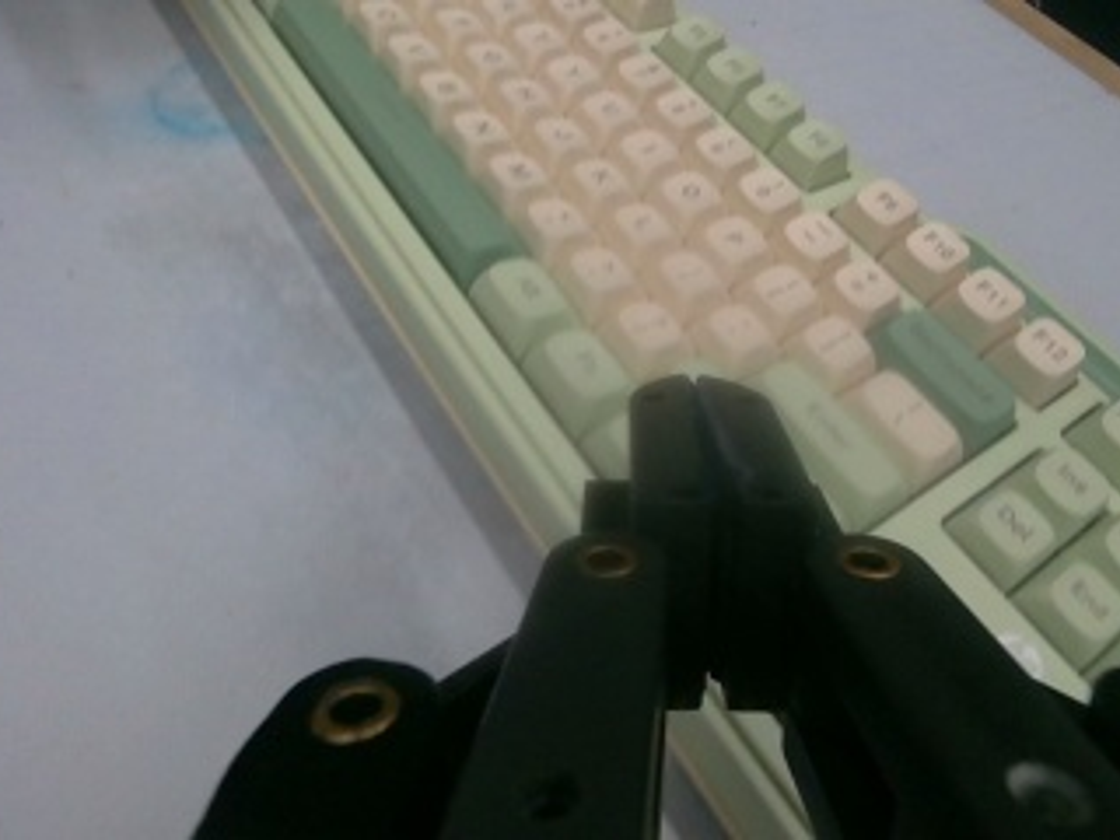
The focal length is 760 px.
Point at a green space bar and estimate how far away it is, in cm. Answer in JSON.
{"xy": [470, 236], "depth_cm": 17.4}
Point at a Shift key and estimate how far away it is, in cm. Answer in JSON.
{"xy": [915, 341], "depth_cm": 17.9}
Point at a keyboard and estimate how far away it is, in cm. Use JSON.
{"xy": [614, 225], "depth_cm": 18.7}
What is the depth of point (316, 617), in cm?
14.5
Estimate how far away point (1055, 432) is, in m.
0.180
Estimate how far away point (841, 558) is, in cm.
7.4
